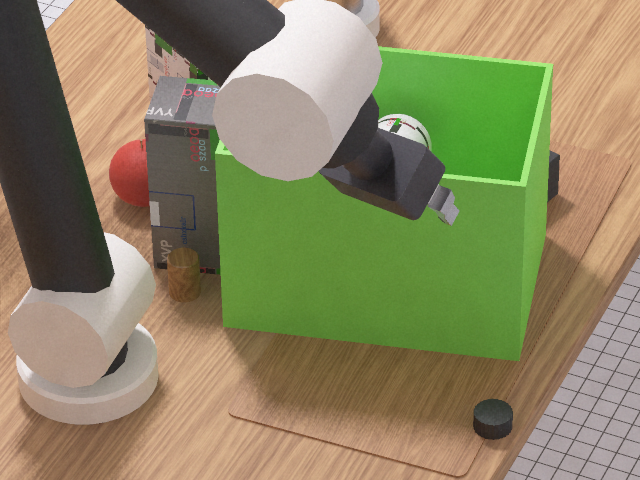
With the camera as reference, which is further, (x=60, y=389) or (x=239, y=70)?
(x=60, y=389)

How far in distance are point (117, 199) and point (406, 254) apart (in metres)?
0.408

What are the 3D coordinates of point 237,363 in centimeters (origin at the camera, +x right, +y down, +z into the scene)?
(-8.2, 12.3, 289.8)

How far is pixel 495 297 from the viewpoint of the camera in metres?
2.844

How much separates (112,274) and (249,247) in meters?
0.150

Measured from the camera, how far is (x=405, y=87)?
9.671 feet

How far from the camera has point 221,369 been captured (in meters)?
2.891

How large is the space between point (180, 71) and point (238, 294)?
27.2cm

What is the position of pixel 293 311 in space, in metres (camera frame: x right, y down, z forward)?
(-0.026, 0.071, 2.906)

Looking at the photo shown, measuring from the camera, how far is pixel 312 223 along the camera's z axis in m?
2.829

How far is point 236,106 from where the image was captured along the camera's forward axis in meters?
2.357

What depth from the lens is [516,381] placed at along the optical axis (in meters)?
2.871

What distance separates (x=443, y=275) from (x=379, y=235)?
7.5 cm

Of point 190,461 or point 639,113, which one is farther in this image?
point 639,113

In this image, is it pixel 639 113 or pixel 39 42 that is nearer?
pixel 39 42

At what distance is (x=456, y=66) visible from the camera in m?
2.919

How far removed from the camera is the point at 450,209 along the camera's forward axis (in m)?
2.545
